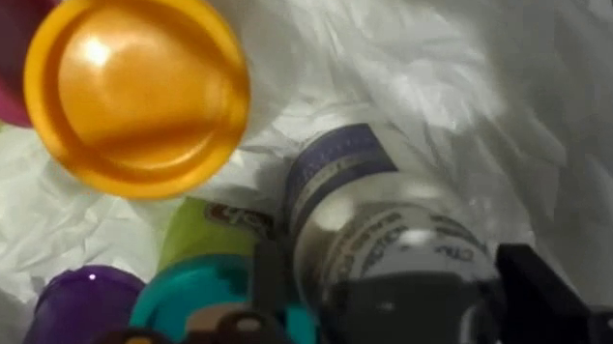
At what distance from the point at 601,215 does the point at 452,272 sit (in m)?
0.11

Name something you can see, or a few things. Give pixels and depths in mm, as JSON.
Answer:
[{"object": "orange cup", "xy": [136, 90], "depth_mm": 158}, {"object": "grey bottle", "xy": [399, 292], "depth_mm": 141}]

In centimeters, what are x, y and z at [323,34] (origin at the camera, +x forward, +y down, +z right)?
(20.4, -3.9, 0.5)

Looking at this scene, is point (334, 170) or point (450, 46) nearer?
point (334, 170)

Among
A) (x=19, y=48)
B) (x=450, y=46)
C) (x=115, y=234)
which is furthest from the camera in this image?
(x=115, y=234)

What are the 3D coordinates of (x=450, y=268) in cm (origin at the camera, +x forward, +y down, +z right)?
(14.0, 1.9, 2.8)

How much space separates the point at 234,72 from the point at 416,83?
7.1 centimetres

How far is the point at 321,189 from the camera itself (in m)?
0.17

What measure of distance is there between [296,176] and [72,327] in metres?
0.08

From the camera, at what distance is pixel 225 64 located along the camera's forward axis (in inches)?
6.12

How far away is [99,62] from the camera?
0.511 ft

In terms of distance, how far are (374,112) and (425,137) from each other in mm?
17

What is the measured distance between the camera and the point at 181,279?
0.581 ft

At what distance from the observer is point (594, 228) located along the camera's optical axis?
229 mm

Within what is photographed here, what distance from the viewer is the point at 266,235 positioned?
0.672 ft

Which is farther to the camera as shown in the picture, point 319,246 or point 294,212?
point 294,212

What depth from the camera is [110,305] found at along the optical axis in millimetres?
221

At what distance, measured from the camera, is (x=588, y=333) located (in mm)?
125
